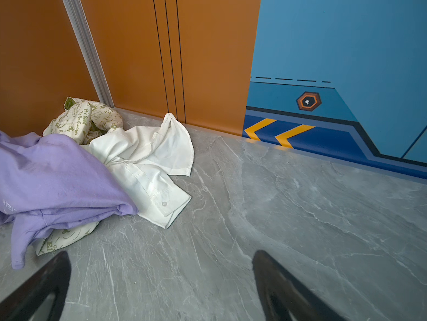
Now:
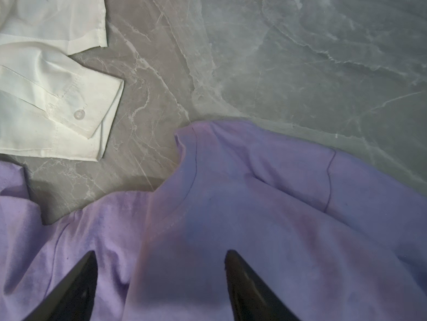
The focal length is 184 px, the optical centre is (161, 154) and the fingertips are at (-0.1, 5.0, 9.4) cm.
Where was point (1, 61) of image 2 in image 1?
[144, 170]
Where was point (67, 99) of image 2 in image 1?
[161, 195]
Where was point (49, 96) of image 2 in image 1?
[154, 190]
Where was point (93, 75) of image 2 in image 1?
[177, 188]
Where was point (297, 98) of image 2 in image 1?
[291, 232]
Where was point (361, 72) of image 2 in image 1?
[335, 231]
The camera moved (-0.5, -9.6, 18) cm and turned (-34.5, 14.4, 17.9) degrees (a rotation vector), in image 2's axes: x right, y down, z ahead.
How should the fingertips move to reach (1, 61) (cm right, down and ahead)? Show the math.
Same point in image 1: (144, 170)
Lens distortion: small
With the camera's turn undone = (144, 170) rotated by (34.5, -14.4, -17.9) degrees = (76, 63)
Disparity in x = 76 - 1 = 75 px
Pixels from centre = 76 - 161 = -85 px
Depth = (focal length × move right - pixels from centre × move ahead) / disparity = (184 × (-0.5) - (-85) × 18) / 75 = (-92 - (-1530)) / 75 = 1438 / 75 = 19.2 cm
Right of the camera ≈ -16.7 cm
Down from the camera ≈ -9.0 cm
From the fingertips = (right, down, depth) - fingertips = (-16.7, -9.0, 19.2) - (-0.1, 5.0, 9.4) = (-16.6, -14.0, 9.8) cm
Between the fingers? no
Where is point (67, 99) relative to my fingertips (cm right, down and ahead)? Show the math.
Same point in image 1: (161, 195)
Lens distortion: small
With the camera's turn undone = (161, 195) rotated by (34.5, -14.4, -17.9) degrees = (107, 87)
Disparity in x = 107 - 67 = 40 px
Pixels from centre = 107 - 161 = -54 px
Depth = (focal length × move right - pixels from centre × move ahead) / disparity = (184 × (-0.5) - (-54) × 18) / 40 = (-92 - (-972)) / 40 = 880 / 40 = 22.0 cm
Right of the camera ≈ -11.3 cm
Down from the camera ≈ -6.1 cm
From the fingertips = (right, down, depth) - fingertips = (-11.3, -6.1, 22.0) - (-0.1, 5.0, 9.4) = (-11.2, -11.1, 12.6) cm
Between the fingers? no
